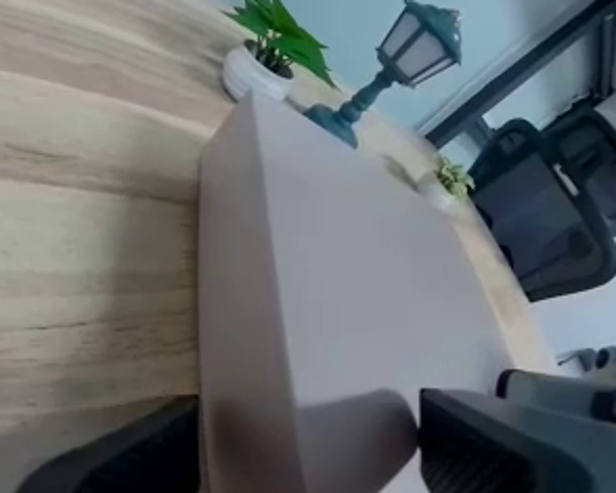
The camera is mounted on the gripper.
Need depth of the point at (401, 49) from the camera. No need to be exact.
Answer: approximately 258 mm
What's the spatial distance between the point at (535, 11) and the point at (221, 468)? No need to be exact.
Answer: approximately 1510 mm
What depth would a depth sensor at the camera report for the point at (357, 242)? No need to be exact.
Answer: approximately 121 mm
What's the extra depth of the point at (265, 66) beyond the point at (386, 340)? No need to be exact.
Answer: approximately 126 mm
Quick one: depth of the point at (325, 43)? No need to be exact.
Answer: approximately 827 mm
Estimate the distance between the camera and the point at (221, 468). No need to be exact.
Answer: approximately 96 mm
